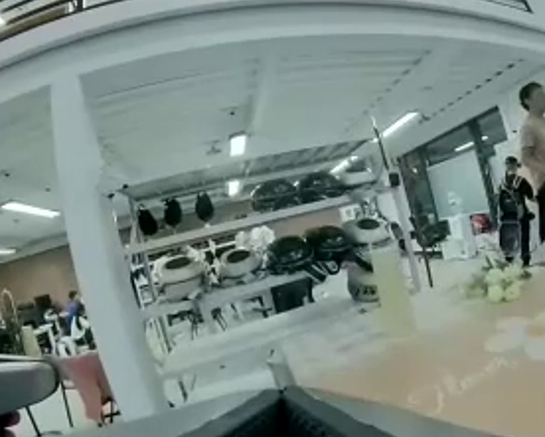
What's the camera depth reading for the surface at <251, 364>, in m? 2.81
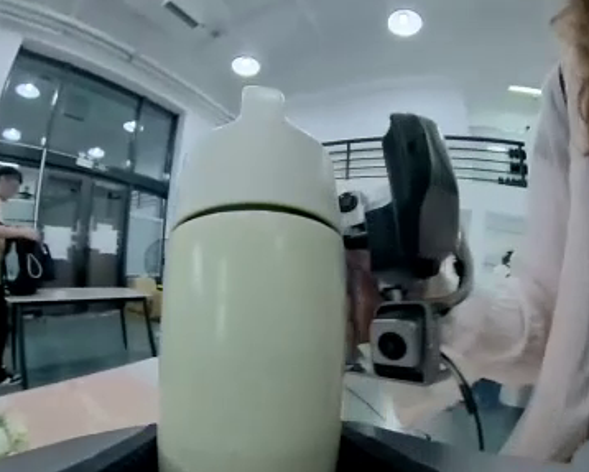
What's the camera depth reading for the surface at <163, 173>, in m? 5.17
